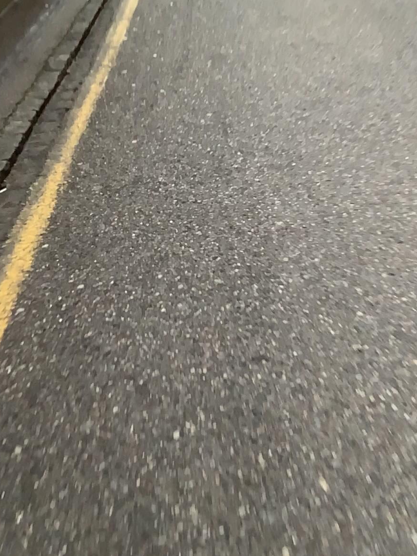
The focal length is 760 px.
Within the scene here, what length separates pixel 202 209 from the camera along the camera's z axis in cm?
279

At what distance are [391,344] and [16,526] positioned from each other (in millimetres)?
995

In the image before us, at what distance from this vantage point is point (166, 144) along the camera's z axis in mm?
3374

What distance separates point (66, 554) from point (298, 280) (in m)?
1.05

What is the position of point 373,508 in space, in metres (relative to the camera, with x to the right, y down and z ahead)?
(0.33, 0.46, 1.57)

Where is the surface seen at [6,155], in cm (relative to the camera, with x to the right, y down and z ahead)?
(-91, -55, 345)

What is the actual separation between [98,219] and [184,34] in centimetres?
242

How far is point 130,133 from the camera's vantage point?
11.6 ft

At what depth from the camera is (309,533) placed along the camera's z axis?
1.55m

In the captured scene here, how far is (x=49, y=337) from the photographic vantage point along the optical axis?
2.24m

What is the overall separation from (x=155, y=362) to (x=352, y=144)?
148cm

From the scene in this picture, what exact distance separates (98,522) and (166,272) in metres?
0.96

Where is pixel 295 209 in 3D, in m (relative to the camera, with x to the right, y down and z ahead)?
(0.31, -0.25, 2.69)

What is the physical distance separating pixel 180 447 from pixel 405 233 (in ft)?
3.59

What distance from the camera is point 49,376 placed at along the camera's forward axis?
2086 mm

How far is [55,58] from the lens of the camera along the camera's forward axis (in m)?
4.68

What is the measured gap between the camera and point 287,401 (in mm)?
1869

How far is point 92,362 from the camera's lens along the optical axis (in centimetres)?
212
